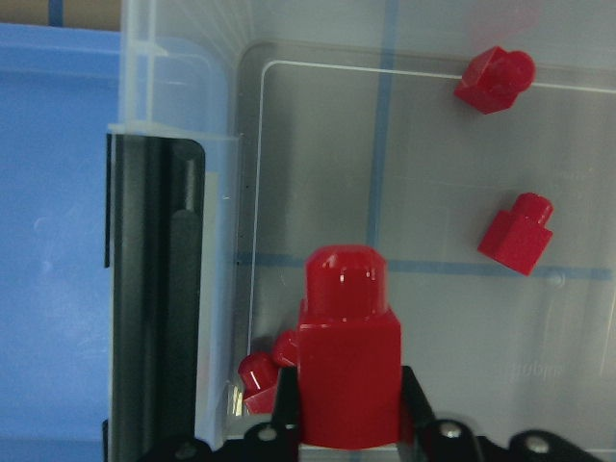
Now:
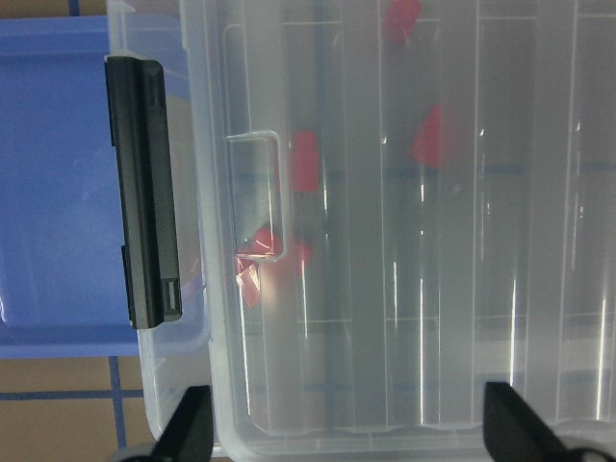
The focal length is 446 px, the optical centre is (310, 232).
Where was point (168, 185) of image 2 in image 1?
[195, 334]
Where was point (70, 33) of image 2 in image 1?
[47, 47]
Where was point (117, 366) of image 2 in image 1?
out of view
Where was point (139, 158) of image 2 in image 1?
[153, 297]
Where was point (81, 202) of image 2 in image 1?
[40, 276]
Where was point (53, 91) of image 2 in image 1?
[13, 123]
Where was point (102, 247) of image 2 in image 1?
[65, 337]
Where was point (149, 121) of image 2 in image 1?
[175, 236]
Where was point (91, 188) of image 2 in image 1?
[57, 257]
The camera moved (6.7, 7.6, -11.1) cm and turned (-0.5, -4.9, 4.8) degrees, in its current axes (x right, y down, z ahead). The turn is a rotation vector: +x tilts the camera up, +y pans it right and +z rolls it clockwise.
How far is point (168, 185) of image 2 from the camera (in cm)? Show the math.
Match in image 1: (195, 334)
Lens distortion: small
With the camera's turn undone = (195, 334) rotated by (0.5, 4.9, -4.8) degrees = (244, 336)
Disparity in y = 336 - 185 = 151 px
Pixels from centre = 336 - 232 = 104 px
Depth = (focal length * move down - pixels from centre * move ahead) / disparity = (446 * 7.6 - 104 * (-11.1)) / 151 = (3389.6 - (-1154.4)) / 151 = 4544 / 151 = 30.1 cm
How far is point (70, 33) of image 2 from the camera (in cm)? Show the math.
Match in image 1: (47, 47)
Lens distortion: small
With the camera's turn undone = (47, 47) rotated by (0.5, 4.9, -4.8) degrees = (81, 71)
Disparity in y = 71 - 33 = 38 px
Pixels from centre = 71 - 232 = -161 px
Depth = (focal length * move down - pixels from centre * move ahead) / disparity = (446 * 7.6 - (-161) * (-11.1)) / 38 = (3389.6 - 1787.1) / 38 = 1602.5 / 38 = 42.2 cm
